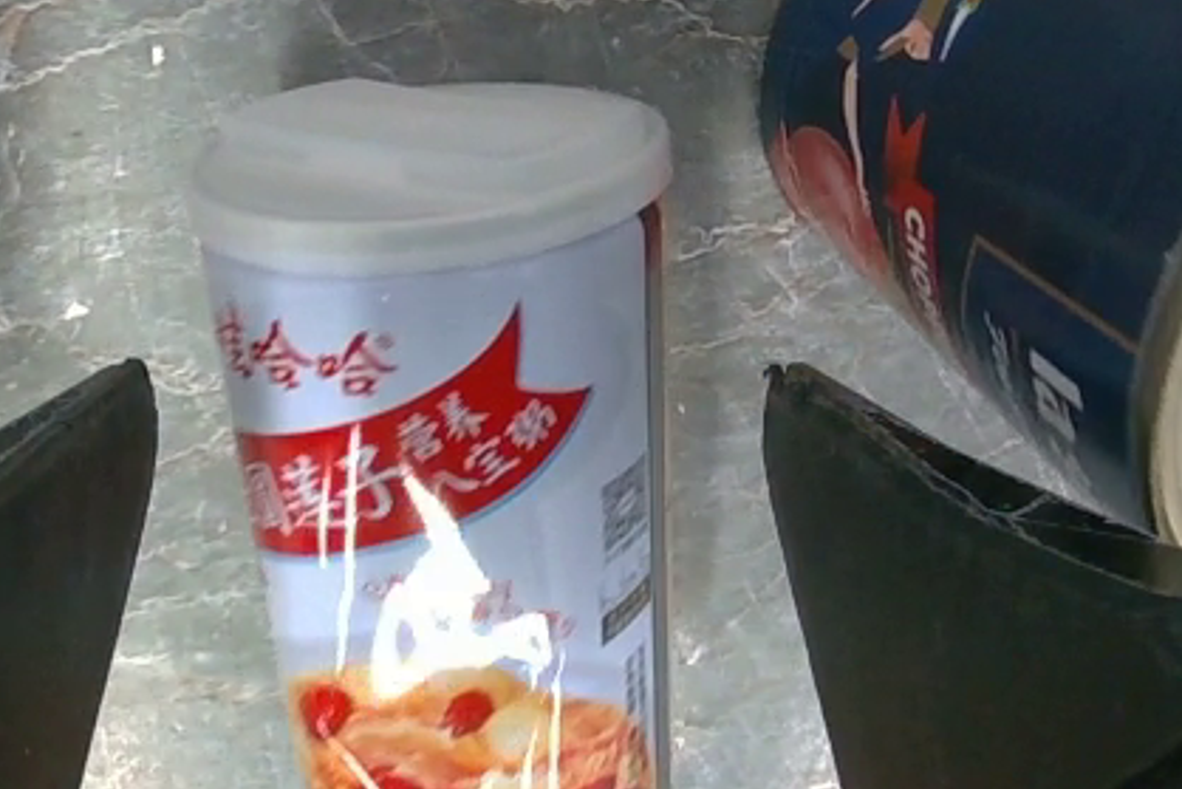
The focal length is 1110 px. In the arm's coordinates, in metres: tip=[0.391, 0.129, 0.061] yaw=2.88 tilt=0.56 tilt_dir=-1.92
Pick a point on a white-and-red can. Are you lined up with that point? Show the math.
White-and-red can: at (434, 258)
Spot straight below the gripper: (455, 402)
Gap right in the picture ≈ -0.004 m
Gap up in the picture ≈ 0.025 m
Picture right, in the arm's axes = (cos(yaw), sin(yaw)) = (cos(2.88), sin(2.88)) = (-0.966, 0.259)
Picture up, in the arm's axes = (-sin(yaw), cos(yaw)) = (-0.259, -0.966)
Move = gap right · picture right + gap up · picture up = -0.004 · (-0.966, 0.259) + 0.025 · (-0.259, -0.966) = (-0.003, -0.025) m
Goal = tip + move = (0.391, 0.129) + (-0.003, -0.025) = (0.388, 0.104) m
Distance to move = √((-0.003)² + (-0.025)²) = 0.025 m
Lined up (within 0.02 m)? 0.025 ≥ 0.02, so no
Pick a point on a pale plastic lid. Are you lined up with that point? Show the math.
Pale plastic lid: at (340, 176)
Spot straight below the gripper: (455, 402)
Gap right in the picture ≈ -0.015 m
Gap up in the picture ≈ 0.032 m
Picture right, in the arm's axes = (cos(yaw), sin(yaw)) = (cos(2.88), sin(2.88)) = (-0.966, 0.259)
Picture up, in the arm's axes = (-sin(yaw), cos(yaw)) = (-0.259, -0.966)
Move = gap right · picture right + gap up · picture up = -0.015 · (-0.966, 0.259) + 0.032 · (-0.259, -0.966) = (0.006, -0.035) m
Goal = tip + move = (0.391, 0.129) + (0.006, -0.035) = (0.397, 0.094) m
Distance to move = √(0.006² + (-0.035)²) = 0.036 m
Lined up (within 0.02 m)? 0.036 ≥ 0.02, so no
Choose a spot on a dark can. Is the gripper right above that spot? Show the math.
Dark can: at (1070, 103)
Spot straight below the gripper: (455, 402)
Gap right in the picture ≈ 0.056 m
Gap up in the picture ≈ 0.046 m
Picture right, in the arm's axes = (cos(yaw), sin(yaw)) = (cos(2.88), sin(2.88)) = (-0.966, 0.259)
Picture up, in the arm's axes = (-sin(yaw), cos(yaw)) = (-0.259, -0.966)
Move = gap right · picture right + gap up · picture up = 0.056 · (-0.966, 0.259) + 0.046 · (-0.259, -0.966) = (-0.066, -0.030) m
Goal = tip + move = (0.391, 0.129) + (-0.066, -0.030) = (0.325, 0.099) m
Distance to move = √((-0.066)² + (-0.030)²) = 0.072 m
Lined up (within 0.02 m)? 0.072 ≥ 0.02, so no
